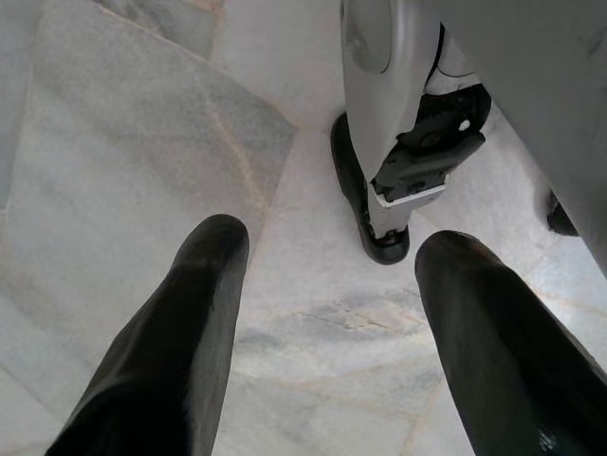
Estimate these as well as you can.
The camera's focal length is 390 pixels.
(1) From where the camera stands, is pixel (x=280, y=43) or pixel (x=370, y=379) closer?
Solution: pixel (x=280, y=43)
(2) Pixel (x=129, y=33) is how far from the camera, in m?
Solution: 0.476
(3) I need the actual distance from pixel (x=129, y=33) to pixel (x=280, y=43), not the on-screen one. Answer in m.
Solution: 0.190
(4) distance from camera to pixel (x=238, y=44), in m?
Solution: 0.475
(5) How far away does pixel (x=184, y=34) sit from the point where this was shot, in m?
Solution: 0.474
